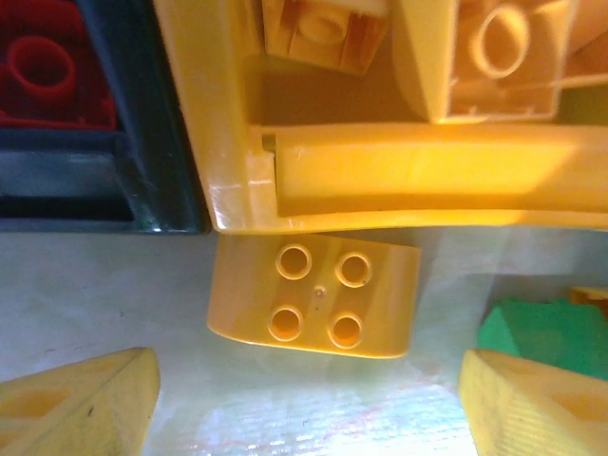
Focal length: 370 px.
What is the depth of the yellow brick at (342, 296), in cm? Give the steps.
Physical size ≈ 5.9 cm
Edge pixels: (213, 280), (414, 305)
Size in pixels = sqrt((414 - 213)^2 + (305 - 280)^2) = 203 px
Depth = focal length * physical size / size in pixels = 370 * 5.9 / 203 = 10.8 cm
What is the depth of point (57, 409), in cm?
6.3
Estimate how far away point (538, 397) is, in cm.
6.5
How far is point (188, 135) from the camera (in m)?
0.07
